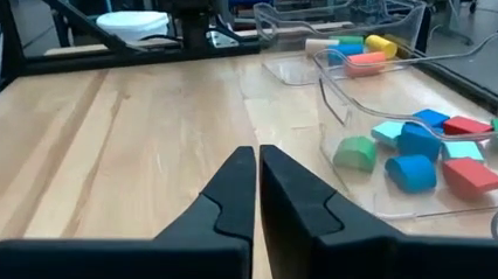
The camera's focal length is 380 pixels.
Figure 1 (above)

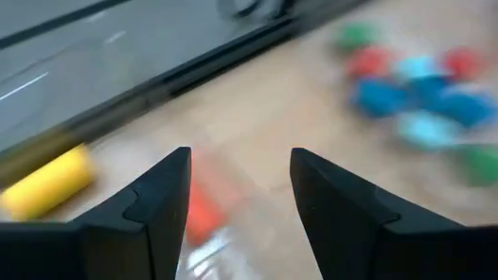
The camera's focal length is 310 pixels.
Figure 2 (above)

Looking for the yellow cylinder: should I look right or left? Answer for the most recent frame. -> left
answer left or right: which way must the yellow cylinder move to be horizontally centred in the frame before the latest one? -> left
